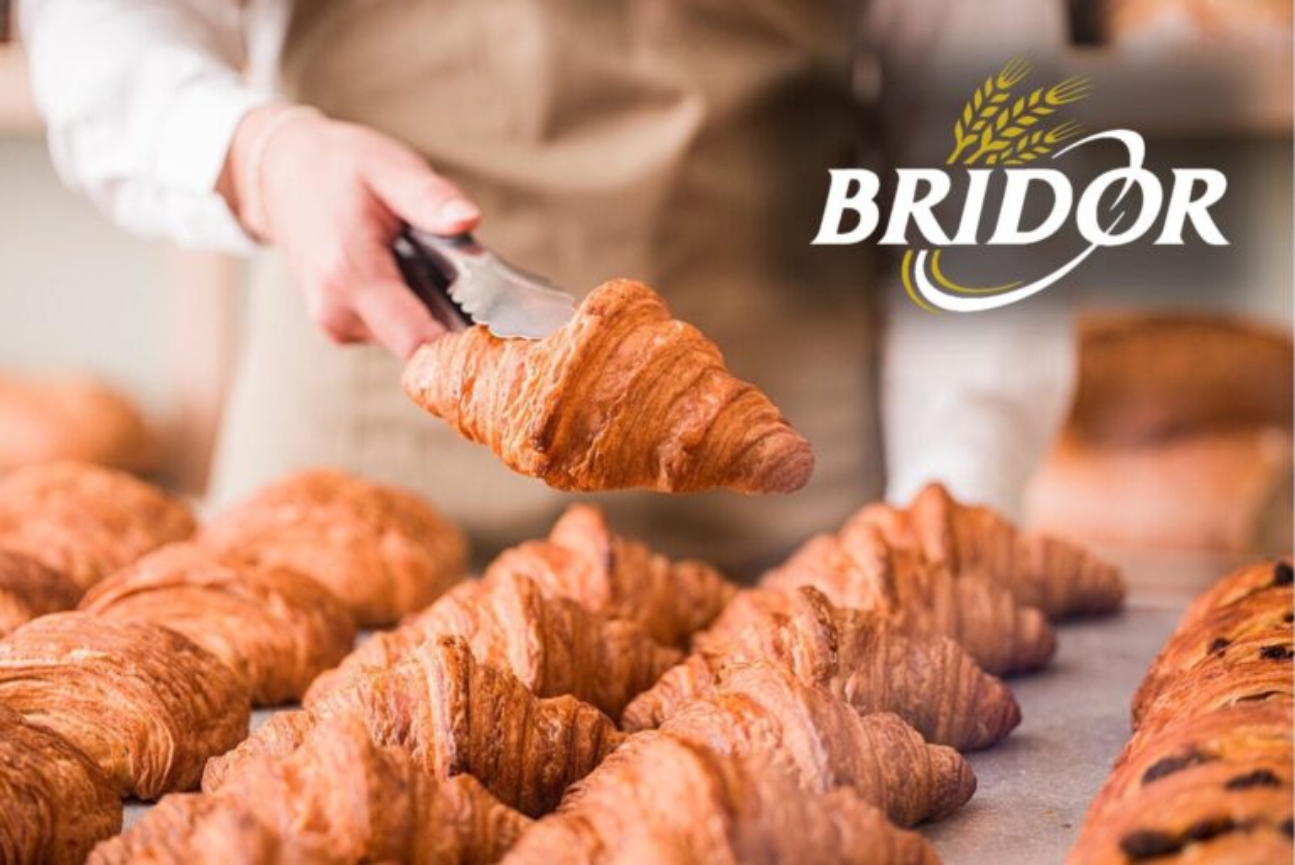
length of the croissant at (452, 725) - 5.5 in
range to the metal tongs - 33.8 in
